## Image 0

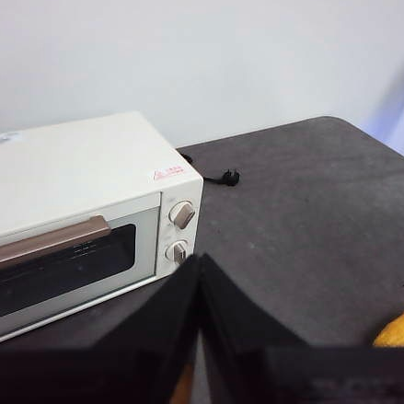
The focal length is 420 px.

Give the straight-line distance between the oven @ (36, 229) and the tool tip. 369 millimetres.
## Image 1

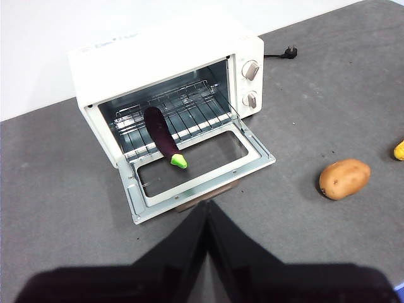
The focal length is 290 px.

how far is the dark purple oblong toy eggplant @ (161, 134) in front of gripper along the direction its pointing 411 millimetres.
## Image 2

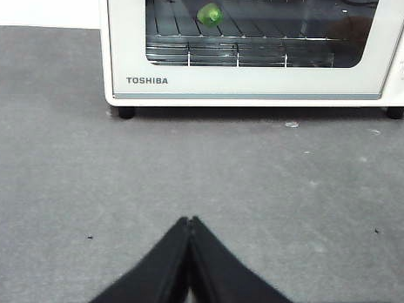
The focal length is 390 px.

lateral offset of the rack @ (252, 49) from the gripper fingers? Right: 63 millimetres.
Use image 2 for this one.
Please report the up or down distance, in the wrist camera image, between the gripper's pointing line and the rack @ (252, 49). Up: 27 millimetres.
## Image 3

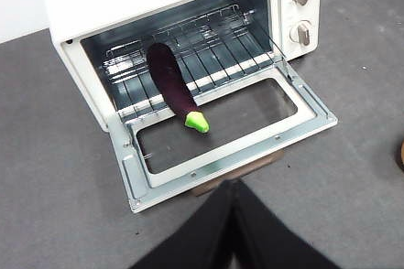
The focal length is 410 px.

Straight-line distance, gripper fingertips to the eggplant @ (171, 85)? 425 millimetres.
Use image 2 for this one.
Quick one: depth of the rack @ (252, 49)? 397 millimetres.
